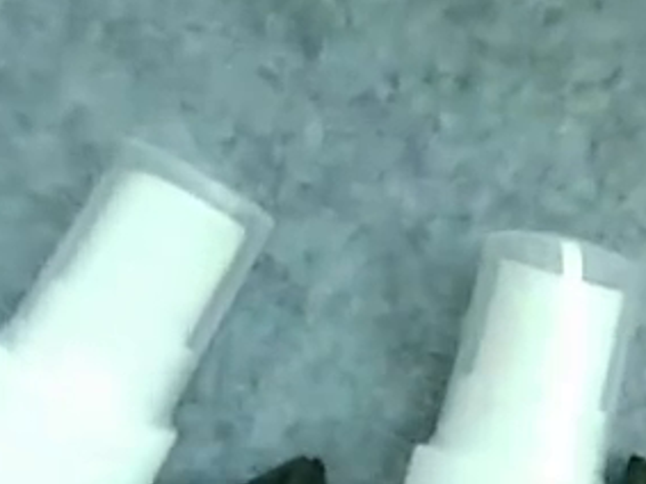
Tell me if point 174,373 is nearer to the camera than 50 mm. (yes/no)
no

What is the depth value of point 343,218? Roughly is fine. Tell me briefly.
Depth: 120 mm.

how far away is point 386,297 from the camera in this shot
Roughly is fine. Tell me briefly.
The depth is 119 mm.

